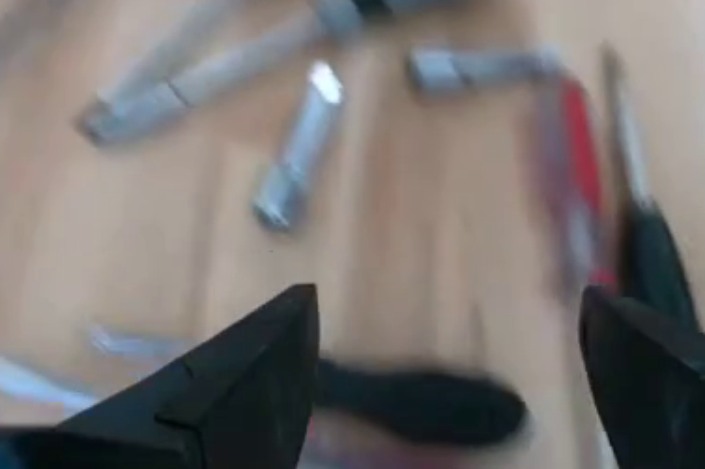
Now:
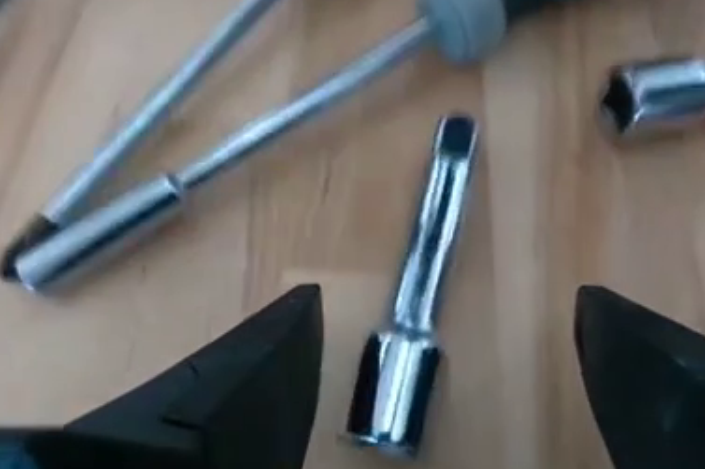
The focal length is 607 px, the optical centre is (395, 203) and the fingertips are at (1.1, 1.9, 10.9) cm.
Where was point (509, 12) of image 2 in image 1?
[364, 17]
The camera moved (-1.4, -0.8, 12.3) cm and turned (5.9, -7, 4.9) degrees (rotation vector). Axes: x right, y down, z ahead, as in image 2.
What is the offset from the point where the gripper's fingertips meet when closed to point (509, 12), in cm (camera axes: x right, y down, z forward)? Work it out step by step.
Match in image 1: (364, 17)
Lens distortion: small
Corrected for the turn = (364, 17) rotated by (-5.9, 7, -4.9) degrees = (425, 84)
Shift in x = 425 − 509 = -84 px
Pixels from centre = 425 − 395 = 30 px
Depth = (focal length × move right − pixels from centre × move ahead) / shift = (607 × (-1.4) − 30 × 12.3) / (-84) = (-849.8 − 369) / (-84) = -1218.8 / (-84) = 14.5 cm
Right of the camera = (x − centre x) × depth / focal length = (509 − 395) × 14.5 / 607 = 2.7 cm
Down from the camera = (y − centre y) × depth / focal length = (12 − 203) × 14.5 / 607 = -4.6 cm
From the fingertips = (right, down, depth) − fingertips = (2.7, -4.6, 14.5) − (1.1, 1.9, 10.9) = (1.6, -6.5, 3.6) cm
If I closed now, would that point be between the fingertips? no
